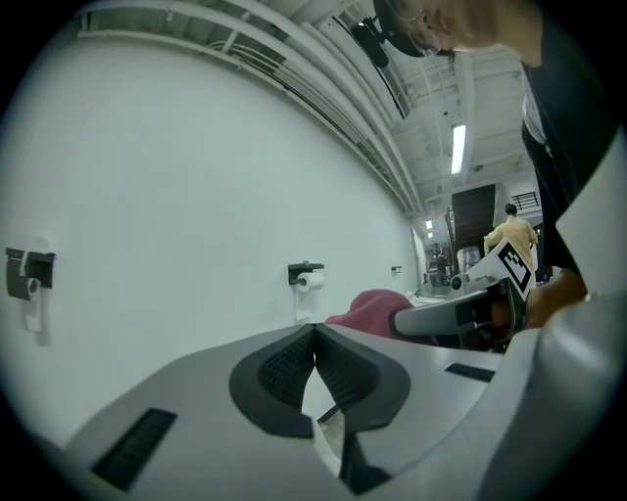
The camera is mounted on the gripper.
### What's the depth of point [223, 209] in this frame?
~54.2 centimetres

### What is the direct line distance between point [212, 312] and point [249, 160]?
~71.0 centimetres

### Could you estimate how far point [239, 250] is from the camera?
~56.7 centimetres

### What distance separates point [237, 332] from the camera?
~49.6 centimetres

### how far apart point [239, 250] and point [237, 332]
~32.2 centimetres

